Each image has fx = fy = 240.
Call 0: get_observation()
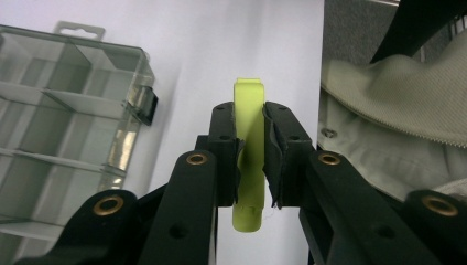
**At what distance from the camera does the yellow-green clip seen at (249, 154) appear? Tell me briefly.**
Around 3.9 in.

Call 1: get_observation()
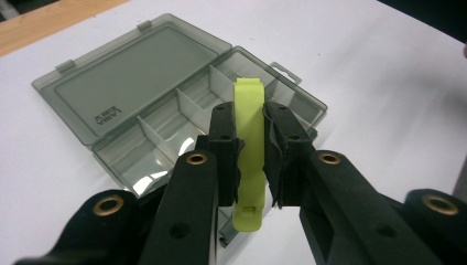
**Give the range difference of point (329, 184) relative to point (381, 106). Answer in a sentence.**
That's about -10.0 in.

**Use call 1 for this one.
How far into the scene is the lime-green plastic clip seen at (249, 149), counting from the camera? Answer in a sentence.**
The depth is 3.9 in.

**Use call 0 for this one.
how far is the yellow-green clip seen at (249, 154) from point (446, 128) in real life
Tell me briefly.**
Approximately 7.2 in.

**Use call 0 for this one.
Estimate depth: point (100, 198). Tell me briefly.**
Somewhere near 2.5 in.

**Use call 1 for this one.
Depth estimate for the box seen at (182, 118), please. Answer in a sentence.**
I'd estimate 10.8 in.

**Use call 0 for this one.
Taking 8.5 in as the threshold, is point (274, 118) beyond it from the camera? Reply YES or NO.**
NO

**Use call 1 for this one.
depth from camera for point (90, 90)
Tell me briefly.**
10.7 in from the camera.

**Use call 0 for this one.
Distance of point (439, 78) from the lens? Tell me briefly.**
Somewhere near 8.1 in.

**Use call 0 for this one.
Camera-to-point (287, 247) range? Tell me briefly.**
Estimated at 7.5 in.

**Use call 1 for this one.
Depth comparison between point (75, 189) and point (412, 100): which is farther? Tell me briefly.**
Point (412, 100).

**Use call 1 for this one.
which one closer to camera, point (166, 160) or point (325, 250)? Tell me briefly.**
Closer: point (325, 250)

